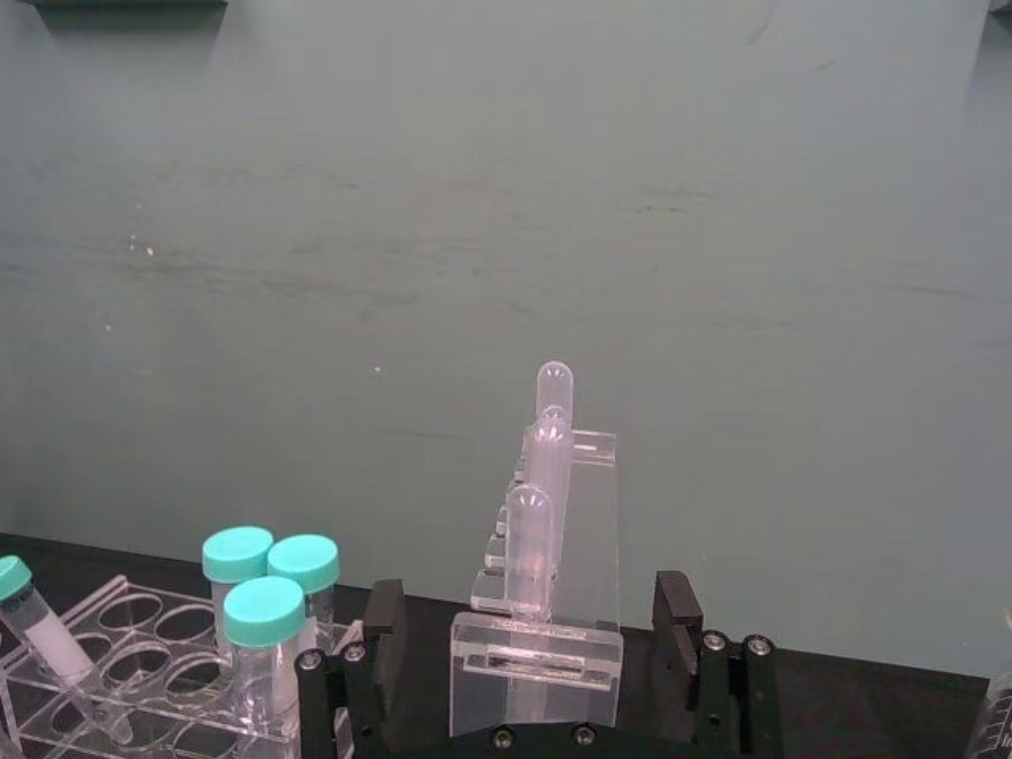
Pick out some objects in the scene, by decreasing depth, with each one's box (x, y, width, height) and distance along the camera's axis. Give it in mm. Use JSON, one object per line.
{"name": "clear plastic tube", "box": [299, 587, 36, 66], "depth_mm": 305}
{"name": "tube with teal cap", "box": [202, 527, 72, 136], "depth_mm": 303}
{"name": "tube with teal cap", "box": [267, 534, 73, 119], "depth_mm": 301}
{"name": "tube with teal cap", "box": [0, 555, 133, 190], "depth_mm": 286}
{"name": "clear plastic tube", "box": [232, 636, 68, 101], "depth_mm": 276}
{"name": "tube with teal cap", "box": [225, 577, 80, 182], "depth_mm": 261}
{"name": "clear plastic tube", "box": [536, 361, 38, 63], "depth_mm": 246}
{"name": "clear plastic tube", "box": [527, 416, 47, 158], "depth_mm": 183}
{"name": "clear plastic tube", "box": [504, 484, 51, 137], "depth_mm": 167}
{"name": "clear plastic pipette rack", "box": [451, 362, 172, 373], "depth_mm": 161}

